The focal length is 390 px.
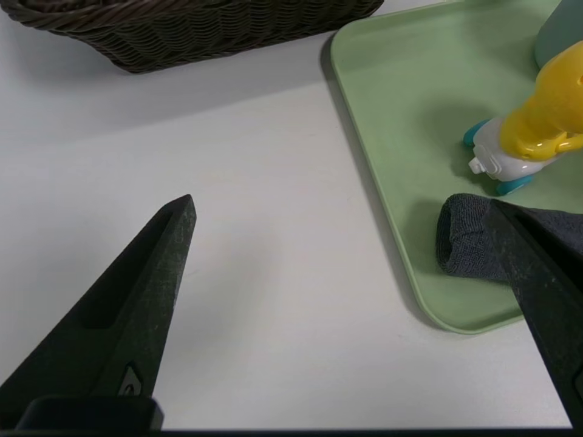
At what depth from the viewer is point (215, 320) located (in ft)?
0.898

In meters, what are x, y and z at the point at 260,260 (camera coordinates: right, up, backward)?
(-0.022, -0.030, -0.286)

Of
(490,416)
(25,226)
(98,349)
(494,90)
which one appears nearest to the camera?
(98,349)

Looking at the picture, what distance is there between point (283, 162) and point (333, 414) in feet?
0.606

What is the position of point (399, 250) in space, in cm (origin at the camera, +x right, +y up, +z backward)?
(7.8, -2.3, -27.7)

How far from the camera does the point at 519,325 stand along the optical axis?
0.267 m

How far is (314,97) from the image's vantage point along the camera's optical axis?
1.073ft

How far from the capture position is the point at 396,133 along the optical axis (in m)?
0.312

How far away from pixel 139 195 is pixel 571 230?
0.300 meters

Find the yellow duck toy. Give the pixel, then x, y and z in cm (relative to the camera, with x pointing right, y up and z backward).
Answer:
(564, 115), at (15.5, 5.9, -21.4)

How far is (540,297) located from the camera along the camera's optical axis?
0.088 metres

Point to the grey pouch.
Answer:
(466, 237)

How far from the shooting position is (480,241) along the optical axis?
0.235m

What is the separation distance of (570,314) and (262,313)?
21.7 centimetres

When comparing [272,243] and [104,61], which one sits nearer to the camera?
[272,243]

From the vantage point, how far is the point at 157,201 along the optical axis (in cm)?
30.1

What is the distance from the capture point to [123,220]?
29.8 cm

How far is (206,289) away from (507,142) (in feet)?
0.766

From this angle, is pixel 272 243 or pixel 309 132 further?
pixel 309 132
